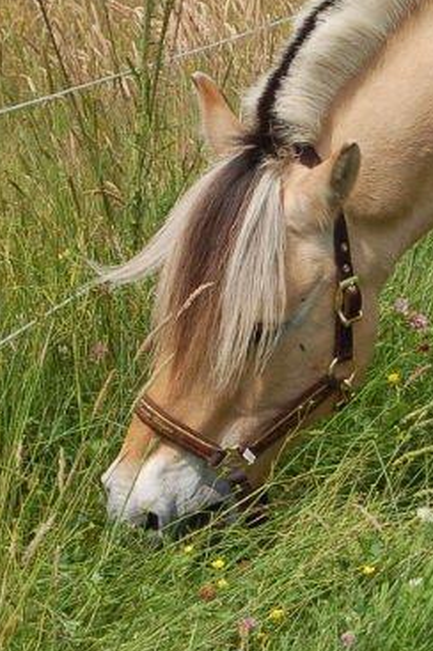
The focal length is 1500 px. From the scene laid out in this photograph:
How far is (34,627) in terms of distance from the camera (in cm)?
284

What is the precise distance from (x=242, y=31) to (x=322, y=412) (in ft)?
8.63

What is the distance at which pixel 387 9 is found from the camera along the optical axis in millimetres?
3279

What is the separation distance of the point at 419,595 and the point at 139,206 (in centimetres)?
153

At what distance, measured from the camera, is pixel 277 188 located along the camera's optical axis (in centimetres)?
317

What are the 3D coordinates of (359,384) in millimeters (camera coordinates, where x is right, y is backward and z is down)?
(333, -3481, 136)

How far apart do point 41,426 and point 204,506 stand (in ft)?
2.02

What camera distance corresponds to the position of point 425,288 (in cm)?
445

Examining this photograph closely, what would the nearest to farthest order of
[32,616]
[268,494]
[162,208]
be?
[32,616]
[268,494]
[162,208]

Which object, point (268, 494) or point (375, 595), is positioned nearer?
point (375, 595)

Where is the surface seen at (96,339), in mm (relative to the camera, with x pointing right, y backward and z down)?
(-309, -3881, 37)

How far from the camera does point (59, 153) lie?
14.4 feet

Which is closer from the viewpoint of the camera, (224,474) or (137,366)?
(224,474)

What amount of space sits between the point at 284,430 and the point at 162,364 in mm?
324

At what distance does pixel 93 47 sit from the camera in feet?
16.9

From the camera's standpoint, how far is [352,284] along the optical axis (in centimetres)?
328

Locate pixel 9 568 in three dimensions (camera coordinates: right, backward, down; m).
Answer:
(-0.40, -2.89, 0.47)

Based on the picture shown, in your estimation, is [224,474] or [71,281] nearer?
[224,474]

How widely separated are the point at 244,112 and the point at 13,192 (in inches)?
43.6

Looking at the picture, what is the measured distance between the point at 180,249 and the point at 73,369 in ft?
2.48

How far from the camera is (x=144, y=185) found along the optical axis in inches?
158

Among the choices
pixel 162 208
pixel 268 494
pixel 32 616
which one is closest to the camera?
pixel 32 616

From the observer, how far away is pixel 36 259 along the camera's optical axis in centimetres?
406
